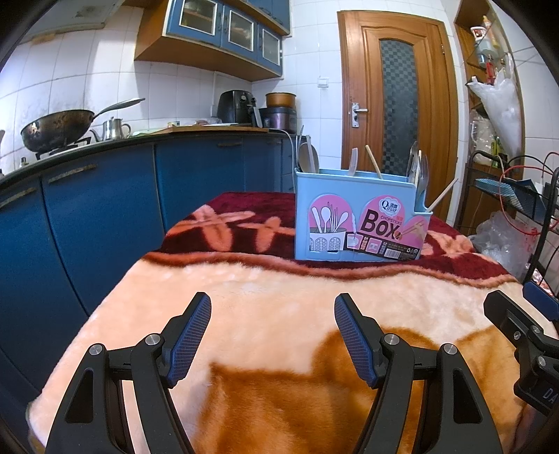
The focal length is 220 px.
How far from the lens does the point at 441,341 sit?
0.425ft

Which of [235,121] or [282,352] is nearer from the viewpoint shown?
[282,352]

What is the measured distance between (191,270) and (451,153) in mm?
1642

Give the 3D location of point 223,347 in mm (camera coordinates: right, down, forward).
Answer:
(-39, 81, 145)

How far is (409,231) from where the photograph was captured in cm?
24.0

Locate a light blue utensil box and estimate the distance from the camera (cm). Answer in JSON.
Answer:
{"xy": [360, 217], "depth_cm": 23.4}

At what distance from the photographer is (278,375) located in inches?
4.90

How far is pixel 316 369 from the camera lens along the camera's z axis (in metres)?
0.13

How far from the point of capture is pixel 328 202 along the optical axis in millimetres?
233

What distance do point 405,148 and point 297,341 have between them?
150.8cm

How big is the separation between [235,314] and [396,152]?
1495mm

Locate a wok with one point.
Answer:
[56,129]

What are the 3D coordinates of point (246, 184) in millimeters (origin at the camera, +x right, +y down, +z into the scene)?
(-141, -269, 1042)

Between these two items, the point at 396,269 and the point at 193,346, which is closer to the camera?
the point at 193,346

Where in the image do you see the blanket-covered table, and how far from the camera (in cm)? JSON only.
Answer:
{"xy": [280, 300], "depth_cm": 19.4}

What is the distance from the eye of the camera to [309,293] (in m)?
0.20

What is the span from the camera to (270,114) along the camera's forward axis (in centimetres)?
132.8

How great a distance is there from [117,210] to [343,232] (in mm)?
613

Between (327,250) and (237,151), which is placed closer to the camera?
(327,250)

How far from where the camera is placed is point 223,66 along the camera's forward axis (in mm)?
1082
